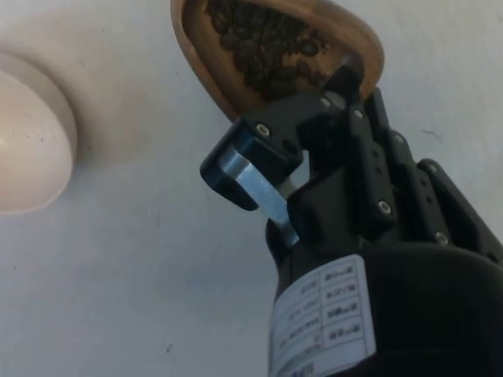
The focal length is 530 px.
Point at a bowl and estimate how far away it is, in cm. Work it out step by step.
Pixel: (38, 125)
Opposite edges: (38, 71), (38, 207)
Span in the image = 207 − 71 = 136 px
Physical span ≈ 9.6 cm
Distance from the camera = focal length × physical span ÷ span in the image = 530 × 9.6 ÷ 136 = 37.4 cm
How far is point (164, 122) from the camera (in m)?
0.390
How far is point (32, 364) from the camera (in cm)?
57.4
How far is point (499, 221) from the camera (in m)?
0.434
